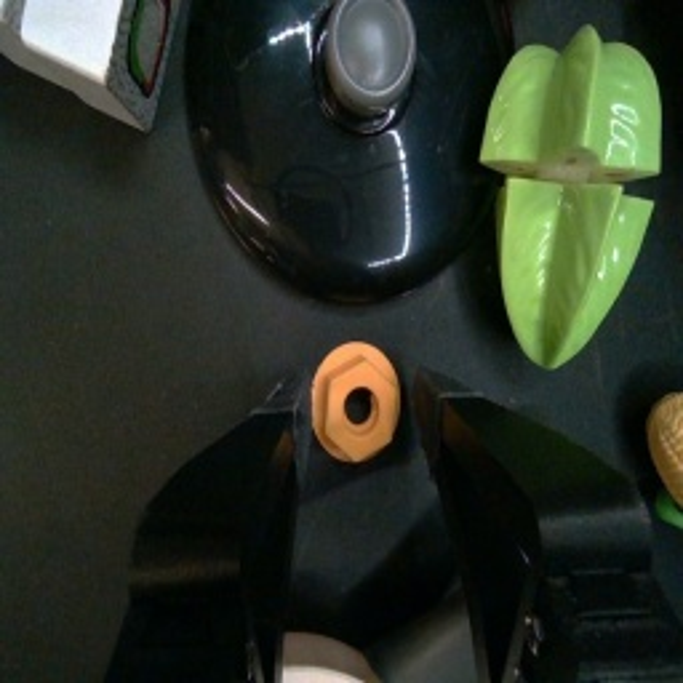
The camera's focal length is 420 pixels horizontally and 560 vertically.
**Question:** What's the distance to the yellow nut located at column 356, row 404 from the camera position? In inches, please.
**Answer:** 6 in.

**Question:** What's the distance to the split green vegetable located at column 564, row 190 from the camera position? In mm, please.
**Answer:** 128 mm or so.

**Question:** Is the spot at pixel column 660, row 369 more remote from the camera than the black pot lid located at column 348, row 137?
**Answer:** yes

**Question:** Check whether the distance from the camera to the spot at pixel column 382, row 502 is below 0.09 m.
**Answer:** no

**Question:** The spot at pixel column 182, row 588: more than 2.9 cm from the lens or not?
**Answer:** yes

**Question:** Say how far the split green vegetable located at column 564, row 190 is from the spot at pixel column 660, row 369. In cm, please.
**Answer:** ~9 cm

